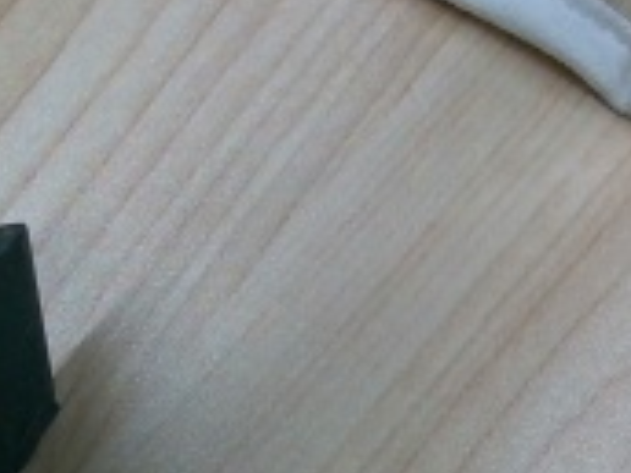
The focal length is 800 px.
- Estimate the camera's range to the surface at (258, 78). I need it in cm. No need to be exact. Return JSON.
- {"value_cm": 12}
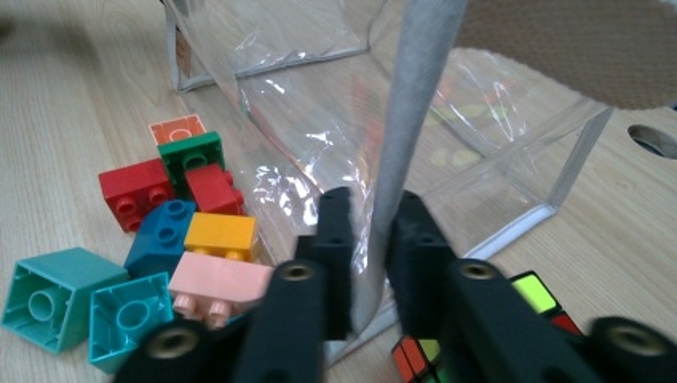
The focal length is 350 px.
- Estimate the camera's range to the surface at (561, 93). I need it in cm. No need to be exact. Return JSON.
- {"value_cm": 37}
